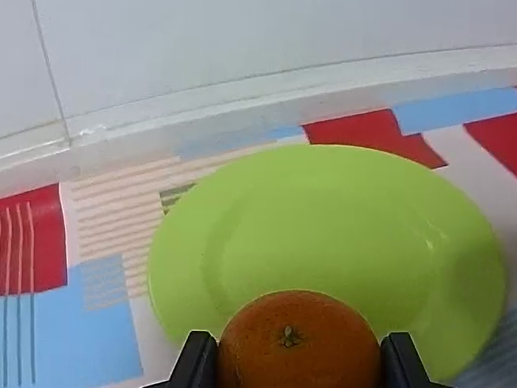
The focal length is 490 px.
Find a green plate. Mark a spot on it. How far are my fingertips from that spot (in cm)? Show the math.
Where the fingertips would meet: at (297, 347), depth ≈ 13.1 cm
Green plate: at (367, 228), depth ≈ 32.6 cm
Forward = object depth - fingertip depth = 32.6 - 13.1 = 19.5 cm
Right of the fingertips ≈ 4.7 cm
Down from the fingertips ≈ -3.0 cm
Total distance = √(forward² + right² + down²) = √(19.5² + 4.7² + (-3.0)²) = 20.3 cm
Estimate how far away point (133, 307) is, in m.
0.28
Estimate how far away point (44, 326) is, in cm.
27.0
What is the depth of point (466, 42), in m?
0.43
